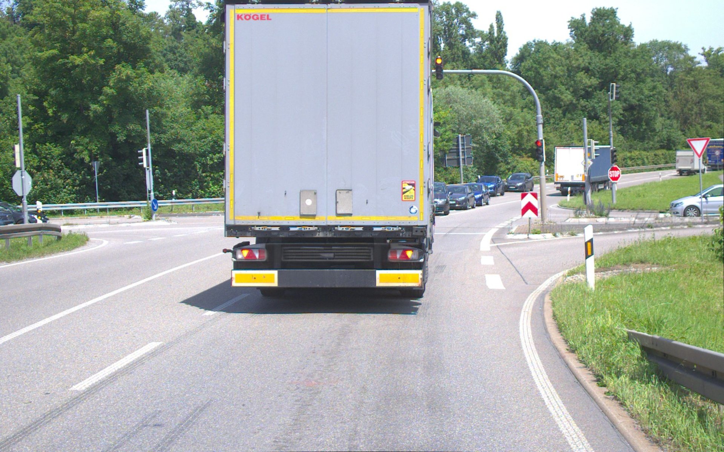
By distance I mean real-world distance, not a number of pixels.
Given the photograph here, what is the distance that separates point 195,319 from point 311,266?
1784mm

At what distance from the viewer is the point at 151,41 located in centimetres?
7677

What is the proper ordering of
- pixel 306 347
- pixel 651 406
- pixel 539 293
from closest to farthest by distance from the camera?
1. pixel 651 406
2. pixel 306 347
3. pixel 539 293

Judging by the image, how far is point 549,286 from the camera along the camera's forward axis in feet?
70.5

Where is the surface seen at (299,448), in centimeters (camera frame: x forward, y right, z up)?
(785, -36, -137)

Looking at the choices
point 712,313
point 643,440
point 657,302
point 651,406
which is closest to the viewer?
point 643,440

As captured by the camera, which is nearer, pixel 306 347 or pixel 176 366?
pixel 176 366

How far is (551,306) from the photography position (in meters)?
17.7

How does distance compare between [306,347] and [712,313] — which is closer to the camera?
[306,347]

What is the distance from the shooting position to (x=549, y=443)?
315 inches

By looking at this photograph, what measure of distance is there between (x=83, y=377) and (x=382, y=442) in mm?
3796

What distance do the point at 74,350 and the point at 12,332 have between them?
71.1 inches

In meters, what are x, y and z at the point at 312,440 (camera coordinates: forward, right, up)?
(8.27, -0.30, -1.39)

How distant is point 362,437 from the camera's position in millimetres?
8154

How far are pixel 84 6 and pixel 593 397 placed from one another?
67.8 m

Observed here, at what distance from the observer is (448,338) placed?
542 inches

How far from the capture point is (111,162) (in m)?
75.1

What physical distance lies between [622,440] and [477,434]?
2.99 feet

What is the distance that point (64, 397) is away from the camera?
9.83 meters

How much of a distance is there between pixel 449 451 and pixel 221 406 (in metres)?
2.31

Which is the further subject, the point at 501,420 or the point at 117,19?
the point at 117,19

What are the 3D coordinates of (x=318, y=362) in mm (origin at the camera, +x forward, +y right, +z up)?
(11729, -375, -1271)

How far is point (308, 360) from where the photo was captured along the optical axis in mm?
12025
